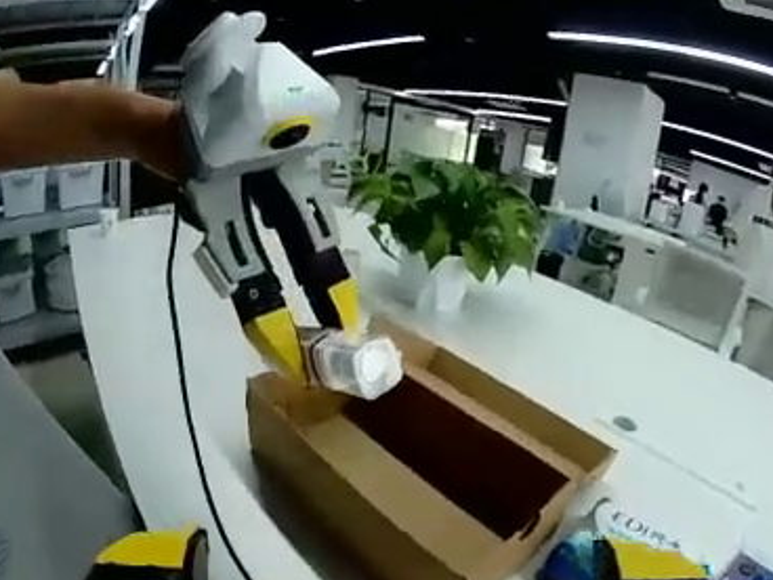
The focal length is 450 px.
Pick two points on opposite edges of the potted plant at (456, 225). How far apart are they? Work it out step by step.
True span ≈ 25.9 cm
Opposite edges: (417, 158), (486, 276)
Apparent span = √((486 − 417)² + (276 − 158)²) = 137 px
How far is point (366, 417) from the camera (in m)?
0.53
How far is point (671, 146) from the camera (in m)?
5.23
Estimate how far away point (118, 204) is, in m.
1.74
